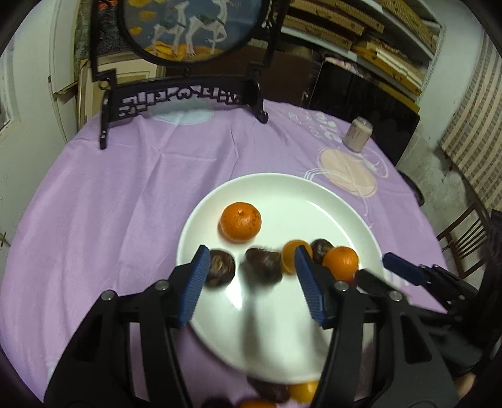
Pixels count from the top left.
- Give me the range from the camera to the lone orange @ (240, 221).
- I'd estimate 199 millimetres.
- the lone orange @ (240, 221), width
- I'd put it at 44 millimetres.
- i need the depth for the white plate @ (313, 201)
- The camera is 275 millimetres from the white plate @ (313, 201).
